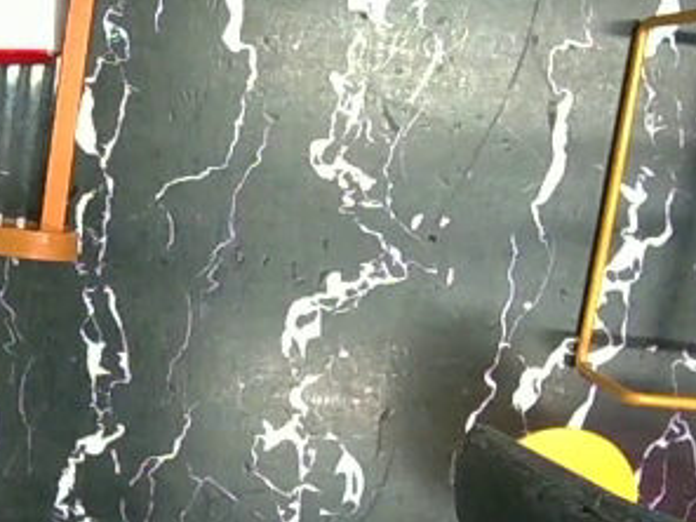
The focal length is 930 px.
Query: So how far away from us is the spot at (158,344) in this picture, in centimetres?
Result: around 39.3 centimetres
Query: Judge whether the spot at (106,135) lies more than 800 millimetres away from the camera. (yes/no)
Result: no
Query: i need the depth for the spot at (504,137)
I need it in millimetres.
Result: around 406 millimetres
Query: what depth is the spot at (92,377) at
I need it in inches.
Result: around 15.4 inches
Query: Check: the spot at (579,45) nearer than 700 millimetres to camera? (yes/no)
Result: yes
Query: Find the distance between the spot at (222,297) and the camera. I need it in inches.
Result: around 15.6 inches
